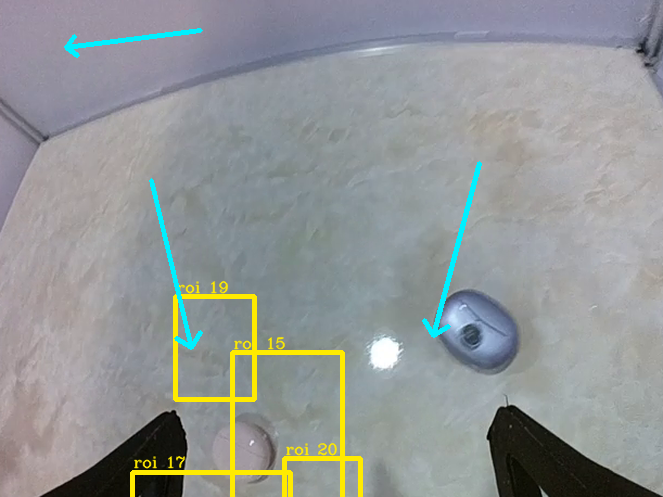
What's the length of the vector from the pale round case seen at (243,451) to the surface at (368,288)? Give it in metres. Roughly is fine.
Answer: 0.17 m.
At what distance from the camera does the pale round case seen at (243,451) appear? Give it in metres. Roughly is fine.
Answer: 0.27 m.
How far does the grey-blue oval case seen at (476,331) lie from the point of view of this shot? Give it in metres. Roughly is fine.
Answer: 0.23 m.
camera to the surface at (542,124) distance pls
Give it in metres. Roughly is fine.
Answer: 0.31 m.
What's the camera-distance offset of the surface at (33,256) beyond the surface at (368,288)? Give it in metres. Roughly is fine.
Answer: 0.17 m.
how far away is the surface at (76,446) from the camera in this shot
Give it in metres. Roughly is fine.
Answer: 0.31 m.
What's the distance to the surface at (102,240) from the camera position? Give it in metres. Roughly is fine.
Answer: 0.42 m.
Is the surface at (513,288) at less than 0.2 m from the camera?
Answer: No.
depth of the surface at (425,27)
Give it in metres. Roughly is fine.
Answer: 0.41 m.
